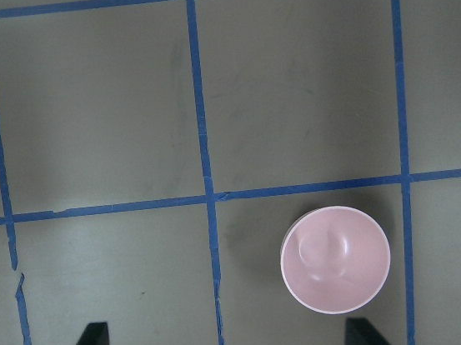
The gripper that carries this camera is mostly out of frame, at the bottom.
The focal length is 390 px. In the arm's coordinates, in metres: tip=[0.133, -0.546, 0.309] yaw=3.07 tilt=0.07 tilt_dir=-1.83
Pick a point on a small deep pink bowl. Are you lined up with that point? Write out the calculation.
Small deep pink bowl: at (334, 258)
Where the gripper would land: (205, 227)
Offset right in the picture ≈ 0.157 m
Offset up in the picture ≈ -0.043 m
Picture right, in the arm's axes = (cos(yaw), sin(yaw)) = (cos(3.07), sin(3.07)) = (-0.997, 0.072)
Picture up, in the arm's axes = (-sin(yaw), cos(yaw)) = (-0.072, -0.997)
Move = offset right * picture right + offset up * picture up = 0.157 * (-0.997, 0.072) + (-0.043) * (-0.072, -0.997) = (-0.153, 0.054) m
Target = tip + move = (0.133, -0.546) + (-0.153, 0.054) = (-0.020, -0.492) m
Length of the move = sqrt((-0.153)^2 + 0.054^2) = 0.162 m
Lined up (within 0.02 m)? 0.162 >= 0.02, so no
